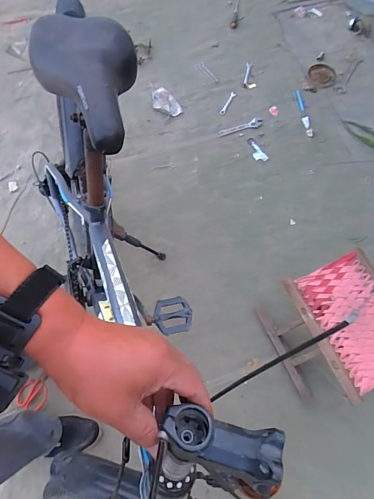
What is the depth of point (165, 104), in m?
1.329
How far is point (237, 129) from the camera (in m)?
1.302
